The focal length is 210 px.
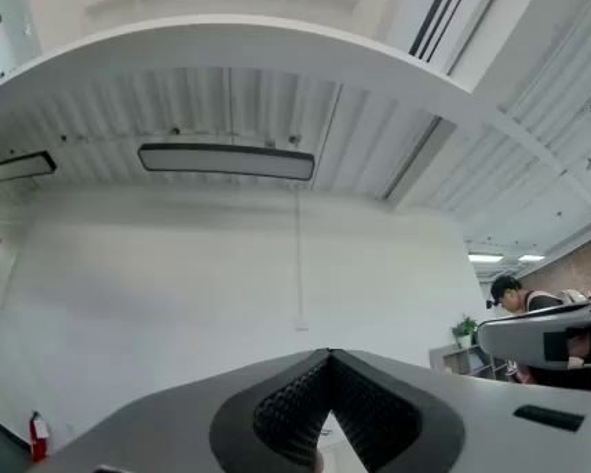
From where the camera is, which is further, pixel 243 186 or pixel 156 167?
pixel 243 186

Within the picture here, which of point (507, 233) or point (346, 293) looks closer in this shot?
point (346, 293)

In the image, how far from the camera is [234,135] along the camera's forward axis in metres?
1.54

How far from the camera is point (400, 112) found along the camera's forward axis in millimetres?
1283

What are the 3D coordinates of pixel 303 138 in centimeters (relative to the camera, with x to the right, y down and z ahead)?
(5.0, -77.2, 156.2)

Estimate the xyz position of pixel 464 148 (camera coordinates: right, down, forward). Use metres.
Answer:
(1.520, -0.844, 1.447)

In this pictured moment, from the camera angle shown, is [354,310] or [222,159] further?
[354,310]

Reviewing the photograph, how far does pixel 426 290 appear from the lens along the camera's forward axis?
1.64m

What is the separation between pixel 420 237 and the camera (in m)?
1.97

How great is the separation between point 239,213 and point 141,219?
88.6 cm

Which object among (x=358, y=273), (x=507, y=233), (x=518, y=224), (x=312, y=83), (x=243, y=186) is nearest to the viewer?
(x=312, y=83)

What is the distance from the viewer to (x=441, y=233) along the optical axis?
204.9 cm

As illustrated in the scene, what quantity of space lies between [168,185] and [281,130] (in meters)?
1.23

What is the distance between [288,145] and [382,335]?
1.68m

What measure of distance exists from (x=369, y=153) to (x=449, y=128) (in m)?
0.68

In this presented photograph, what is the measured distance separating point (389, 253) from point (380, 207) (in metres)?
0.56

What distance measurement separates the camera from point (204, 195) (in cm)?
189.8

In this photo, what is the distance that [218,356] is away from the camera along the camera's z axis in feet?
4.04

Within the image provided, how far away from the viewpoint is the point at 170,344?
1226 millimetres

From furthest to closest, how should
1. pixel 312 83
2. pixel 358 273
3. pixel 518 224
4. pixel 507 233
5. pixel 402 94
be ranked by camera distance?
1. pixel 507 233
2. pixel 518 224
3. pixel 358 273
4. pixel 312 83
5. pixel 402 94

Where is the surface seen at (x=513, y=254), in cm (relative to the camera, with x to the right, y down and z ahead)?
(498.1, 38.1, 323.1)

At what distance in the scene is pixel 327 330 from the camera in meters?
1.39

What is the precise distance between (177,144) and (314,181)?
3.981 feet
